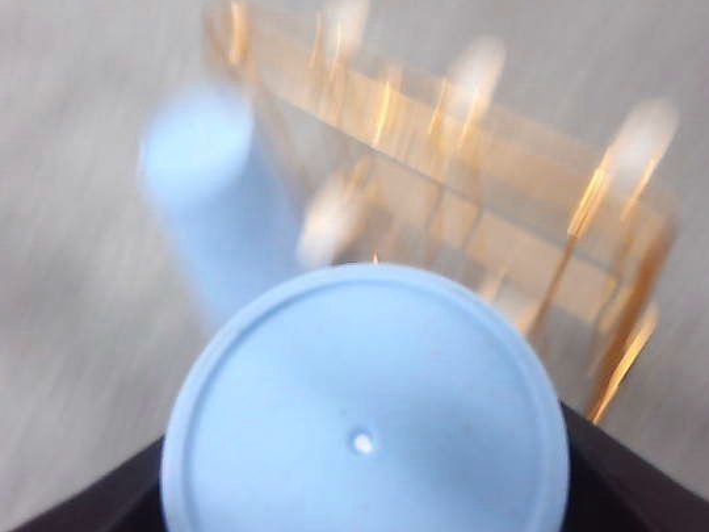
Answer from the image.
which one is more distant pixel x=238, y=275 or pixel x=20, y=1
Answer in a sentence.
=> Pixel x=20, y=1 is deeper.
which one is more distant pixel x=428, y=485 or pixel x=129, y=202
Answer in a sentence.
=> Pixel x=129, y=202 is deeper.
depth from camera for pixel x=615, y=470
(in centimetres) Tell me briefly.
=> 9.1cm.
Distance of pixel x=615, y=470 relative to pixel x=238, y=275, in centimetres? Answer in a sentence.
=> I get 24.3cm.
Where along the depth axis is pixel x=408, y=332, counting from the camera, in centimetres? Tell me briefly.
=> 9.1cm, roughly.
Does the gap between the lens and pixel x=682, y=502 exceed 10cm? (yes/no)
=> no
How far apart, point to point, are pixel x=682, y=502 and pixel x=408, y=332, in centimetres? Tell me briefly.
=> 4.5cm or so.
